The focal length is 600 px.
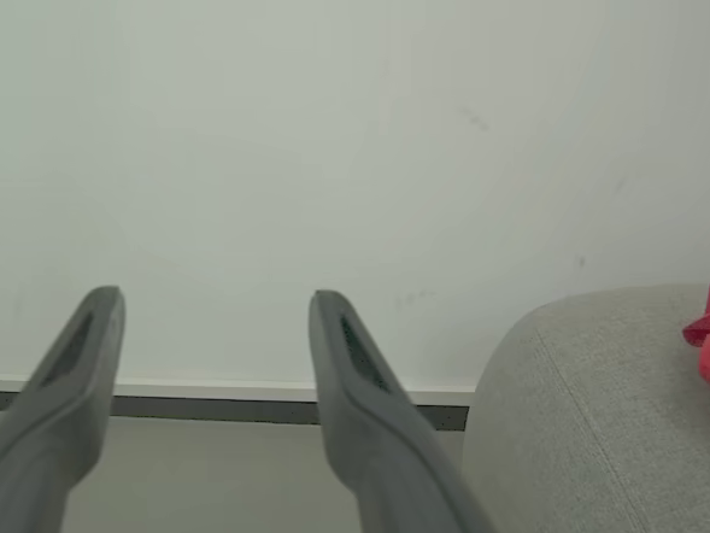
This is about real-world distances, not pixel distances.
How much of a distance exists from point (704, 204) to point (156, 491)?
2.410ft

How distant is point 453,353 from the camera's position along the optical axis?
82.4 cm

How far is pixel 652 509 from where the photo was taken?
1.094 feet

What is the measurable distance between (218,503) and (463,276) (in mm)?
419

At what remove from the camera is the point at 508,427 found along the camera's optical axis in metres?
0.47

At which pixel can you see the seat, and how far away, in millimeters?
(610, 463), 369 millimeters

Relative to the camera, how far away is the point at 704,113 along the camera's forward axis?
69.7 cm

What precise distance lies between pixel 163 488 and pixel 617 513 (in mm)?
581

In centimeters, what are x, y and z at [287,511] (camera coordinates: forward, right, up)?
(72.6, -8.4, -30.3)

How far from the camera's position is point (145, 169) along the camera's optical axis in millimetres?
712

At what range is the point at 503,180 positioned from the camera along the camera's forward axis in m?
0.73

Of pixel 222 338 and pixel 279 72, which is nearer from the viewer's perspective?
pixel 279 72

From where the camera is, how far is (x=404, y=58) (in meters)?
0.67

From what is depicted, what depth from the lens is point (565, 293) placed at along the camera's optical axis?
787 millimetres

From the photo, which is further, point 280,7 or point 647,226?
point 647,226

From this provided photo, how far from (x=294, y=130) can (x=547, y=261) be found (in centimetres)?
34.0

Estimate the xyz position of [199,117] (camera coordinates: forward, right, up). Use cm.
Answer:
(68.8, -18.6, 17.9)
